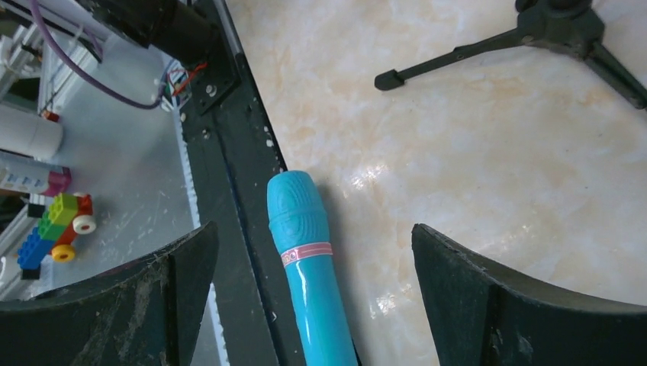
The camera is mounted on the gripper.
When point (494, 274) and point (598, 242) are compared by distance to the camera, the closer is point (494, 274).
The photo places point (61, 147) at a depth of 651 mm.
Point (59, 69) and point (598, 242) are 1045 mm apart.
The depth of point (587, 157) is 184 mm.
The distance from the camera to point (59, 69) is 788 mm.
Point (587, 258) sits 173 mm from the camera.
The range from the camera to point (467, 86) is 232 mm.
